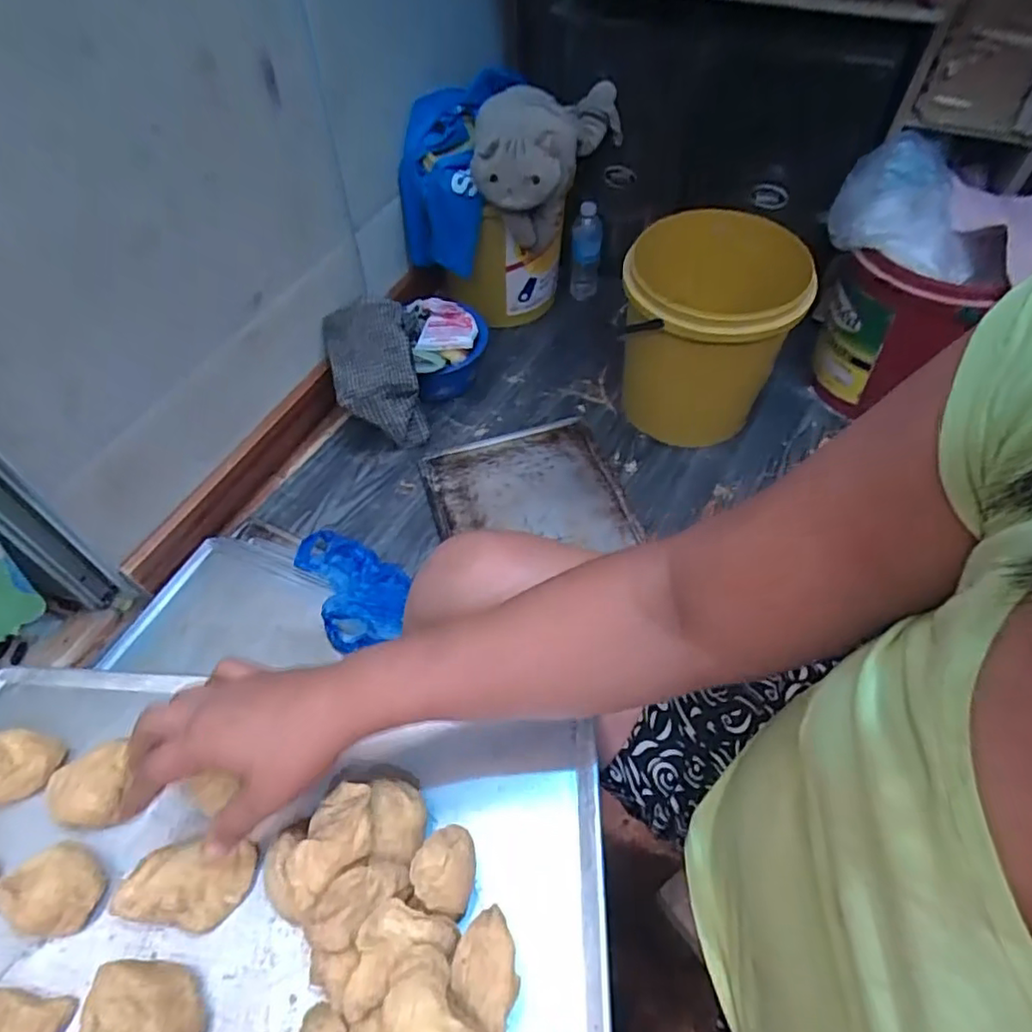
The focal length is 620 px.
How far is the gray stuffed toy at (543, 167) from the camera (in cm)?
108.3
